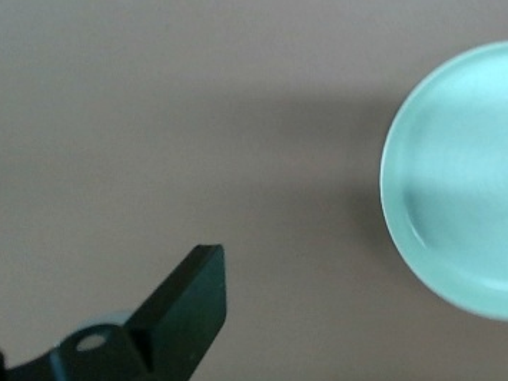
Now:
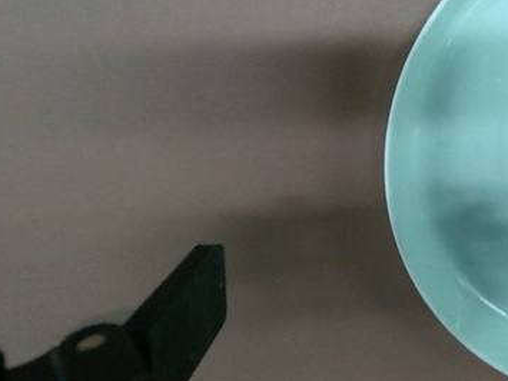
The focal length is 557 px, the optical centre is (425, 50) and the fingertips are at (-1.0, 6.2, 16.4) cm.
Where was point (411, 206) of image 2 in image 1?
[393, 189]
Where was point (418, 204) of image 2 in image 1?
[397, 189]
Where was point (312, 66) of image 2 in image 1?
[342, 109]
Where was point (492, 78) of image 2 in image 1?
[445, 127]
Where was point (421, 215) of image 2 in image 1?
[398, 195]
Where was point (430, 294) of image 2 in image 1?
[396, 237]
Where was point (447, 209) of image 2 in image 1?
[412, 195]
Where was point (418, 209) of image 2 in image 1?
[397, 192]
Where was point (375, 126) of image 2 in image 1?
[375, 144]
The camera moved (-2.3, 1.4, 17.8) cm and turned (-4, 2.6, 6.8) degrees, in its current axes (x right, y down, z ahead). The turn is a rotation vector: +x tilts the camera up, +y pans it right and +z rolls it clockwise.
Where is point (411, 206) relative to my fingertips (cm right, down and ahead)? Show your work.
In image 1: (393, 189)
Lens distortion: small
Corrected for the turn = (393, 189) rotated by (4, -2.6, -6.8) degrees = (383, 153)
Parallax in y = 153 - 206 = -53 px
Pixels from centre = 153 - 50 = 103 px
Depth = (focal length · move down - pixels from centre · move ahead) / parallax = (557 · 1.4 - 103 · 17.8) / (-53) = (779.8 - 1833.4) / (-53) = -1053.6 / (-53) = 19.9 cm
Right of the camera = (x - centre x) · depth / focal length = (411 - 425) · 19.9 / 557 = -0.5 cm
Down from the camera = (y - centre y) · depth / focal length = (206 - 50) · 19.9 / 557 = 5.6 cm
Offset = (right, down, depth) - fingertips = (-0.5, 5.6, 19.9) - (-1.0, 6.2, 16.4) = (0.5, -0.6, 3.5) cm
Between the fingers? no
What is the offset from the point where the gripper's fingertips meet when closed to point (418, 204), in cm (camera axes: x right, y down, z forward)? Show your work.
In image 1: (397, 189)
Lens distortion: small
Corrected for the turn = (397, 189) rotated by (4, -2.6, -6.8) degrees = (386, 153)
Parallax in y = 153 - 204 = -51 px
Pixels from centre = 153 - 50 = 103 px
Depth = (focal length · move down - pixels from centre · move ahead) / parallax = (557 · 1.4 - 103 · 17.8) / (-51) = (779.8 - 1833.4) / (-51) = -1053.6 / (-51) = 20.7 cm
Right of the camera = (x - centre x) · depth / focal length = (418 - 425) · 20.7 / 557 = -0.3 cm
Down from the camera = (y - centre y) · depth / focal length = (204 - 50) · 20.7 / 557 = 5.7 cm
Offset = (right, down, depth) - fingertips = (-0.3, 5.7, 20.7) - (-1.0, 6.2, 16.4) = (0.7, -0.5, 4.3) cm
Between the fingers? no
